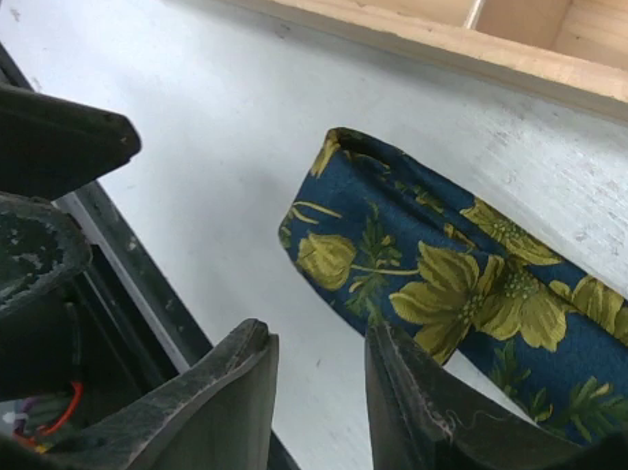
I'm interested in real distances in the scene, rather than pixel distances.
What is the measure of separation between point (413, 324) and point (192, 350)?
6.58 inches

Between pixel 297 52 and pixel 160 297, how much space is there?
0.151 m

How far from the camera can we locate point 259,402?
12.1 cm

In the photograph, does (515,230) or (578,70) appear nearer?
(578,70)

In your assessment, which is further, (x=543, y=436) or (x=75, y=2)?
(x=75, y=2)

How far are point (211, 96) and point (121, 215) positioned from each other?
108 millimetres

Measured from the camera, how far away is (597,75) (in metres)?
0.130

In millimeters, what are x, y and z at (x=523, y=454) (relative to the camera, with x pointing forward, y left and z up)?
(67, -24, -25)

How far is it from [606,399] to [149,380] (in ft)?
0.774

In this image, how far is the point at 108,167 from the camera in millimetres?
192

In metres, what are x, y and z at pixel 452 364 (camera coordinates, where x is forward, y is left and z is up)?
(0.203, -0.048, -0.045)

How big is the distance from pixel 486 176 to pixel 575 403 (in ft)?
0.255

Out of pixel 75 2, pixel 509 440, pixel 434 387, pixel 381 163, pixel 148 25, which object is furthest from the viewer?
pixel 75 2

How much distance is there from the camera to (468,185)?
0.203 metres

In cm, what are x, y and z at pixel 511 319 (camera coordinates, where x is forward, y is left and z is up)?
(18.0, -6.1, -2.6)

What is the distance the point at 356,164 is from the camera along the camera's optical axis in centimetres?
18.7

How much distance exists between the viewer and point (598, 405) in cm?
16.0

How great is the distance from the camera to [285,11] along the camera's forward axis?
0.708 ft

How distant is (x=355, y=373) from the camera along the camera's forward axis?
0.232m

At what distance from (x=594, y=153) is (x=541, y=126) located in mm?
19

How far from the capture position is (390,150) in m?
0.209

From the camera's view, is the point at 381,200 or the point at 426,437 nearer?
the point at 426,437

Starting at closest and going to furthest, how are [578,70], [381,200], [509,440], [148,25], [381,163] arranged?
[509,440] < [578,70] < [381,200] < [381,163] < [148,25]
